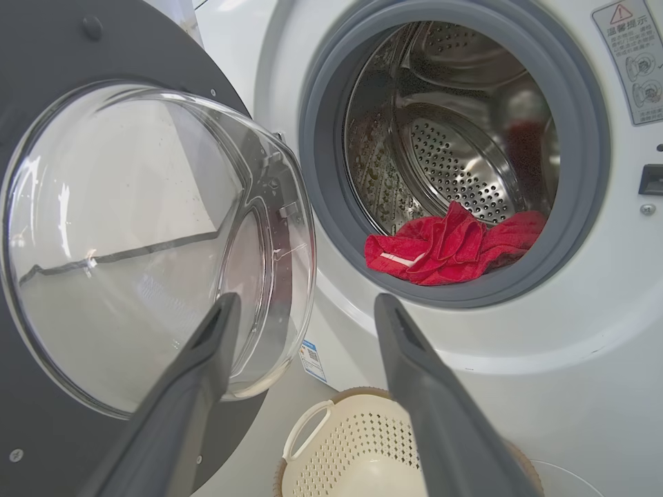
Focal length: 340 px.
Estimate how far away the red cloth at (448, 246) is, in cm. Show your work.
Physical span: about 18.9 cm
Edges: (385, 272), (535, 211)
Span in the image = sqrt((535 - 385)^2 + (272 - 211)^2) = 162 px
Depth = focal length * physical span / span in the image = 340 * 18.9 / 162 = 39.7 cm
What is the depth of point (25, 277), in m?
0.176
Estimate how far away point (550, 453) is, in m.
0.344
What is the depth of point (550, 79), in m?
0.227
